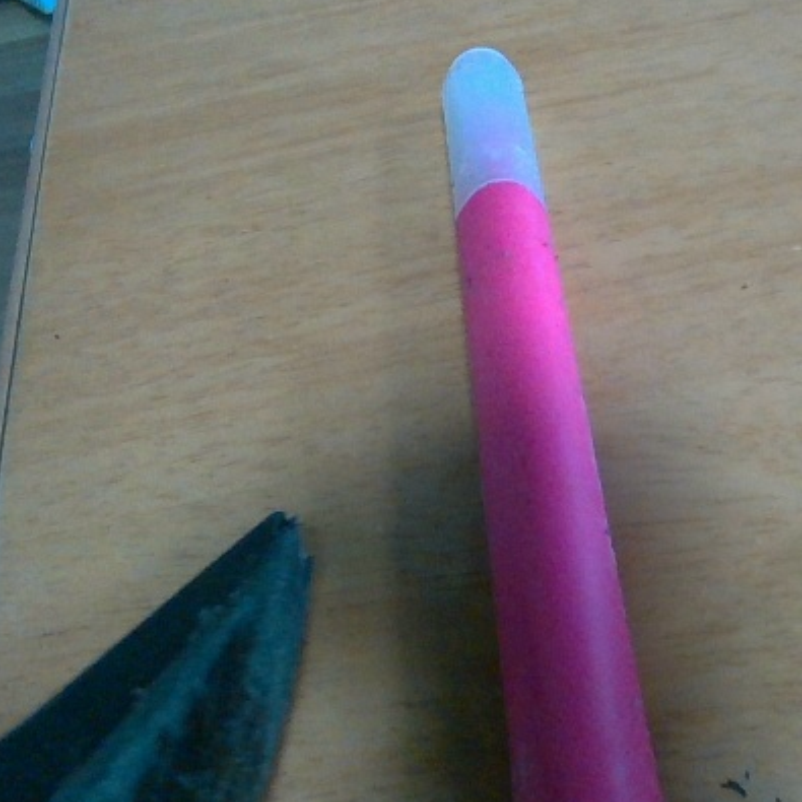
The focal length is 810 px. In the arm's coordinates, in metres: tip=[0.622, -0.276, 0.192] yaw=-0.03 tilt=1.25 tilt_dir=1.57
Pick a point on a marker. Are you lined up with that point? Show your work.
Marker: at (585, 790)
Where the gripper would land if it went straight down: (592, 534)
Error right in the picture ≈ -0.003 m
Error up in the picture ≈ -0.031 m
Picture right, in the arm's axes = (cos(yaw), sin(yaw)) = (cos(-0.03), sin(-0.03)) = (1.000, -0.030)
Picture up, in the arm's axes = (-sin(yaw), cos(yaw)) = (0.030, 1.000)
Move = error right × picture right + error up × picture up = -0.003 × (1.000, -0.030) + (-0.031) × (0.030, 1.000) = (-0.004, -0.031) m
Target = tip + move = (0.622, -0.276) + (-0.004, -0.031) = (0.618, -0.307) m
Distance to move = √((-0.004)² + (-0.031)²) = 0.031 m
Lined up (within 0.02 m)? 0.031 ≥ 0.02, so no
